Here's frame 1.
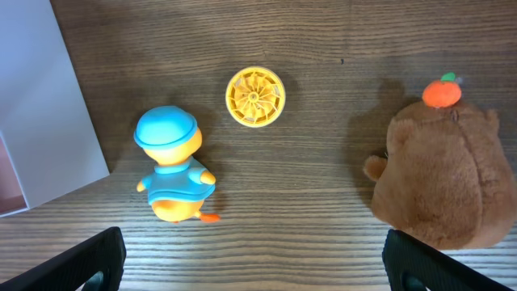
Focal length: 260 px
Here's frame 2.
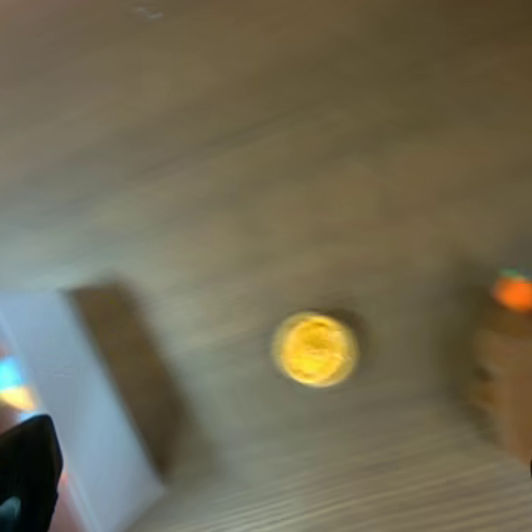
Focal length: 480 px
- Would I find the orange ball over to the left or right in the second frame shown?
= right
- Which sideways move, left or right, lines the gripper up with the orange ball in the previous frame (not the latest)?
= right
